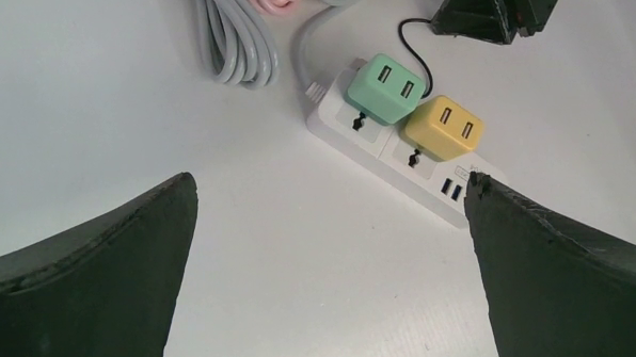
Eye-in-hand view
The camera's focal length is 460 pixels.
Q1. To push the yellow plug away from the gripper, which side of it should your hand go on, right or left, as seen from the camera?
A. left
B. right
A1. A. left

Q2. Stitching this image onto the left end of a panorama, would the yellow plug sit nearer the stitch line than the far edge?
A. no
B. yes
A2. B. yes

